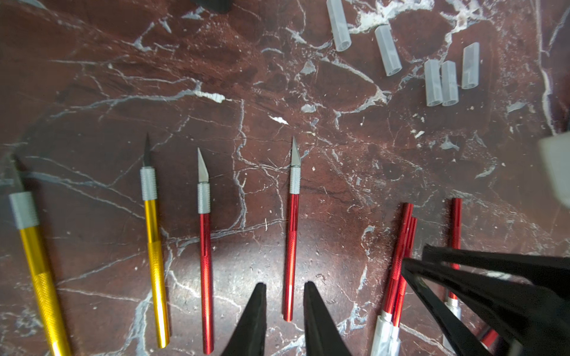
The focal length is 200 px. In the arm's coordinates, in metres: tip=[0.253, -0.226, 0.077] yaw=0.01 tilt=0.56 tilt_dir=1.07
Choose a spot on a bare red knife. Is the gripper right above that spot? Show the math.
Bare red knife: at (295, 160)
Where the gripper would land: (259, 247)
Offset right in the picture ≈ 0.030 m
Offset up in the picture ≈ 0.065 m
Picture right, in the arm's axes = (cos(yaw), sin(yaw)) = (cos(0.01), sin(0.01)) = (1.000, 0.010)
Picture up, in the arm's axes = (-sin(yaw), cos(yaw)) = (-0.010, 1.000)
Move = offset right · picture right + offset up · picture up = 0.030 · (1.000, 0.010) + 0.065 · (-0.010, 1.000) = (0.029, 0.065) m
Goal = tip + move = (0.253, -0.226) + (0.029, 0.065) = (0.282, -0.161) m
Length of the move = √(0.029² + 0.065²) = 0.071 m
Lined up (within 0.02 m)? 0.071 ≥ 0.02, so no
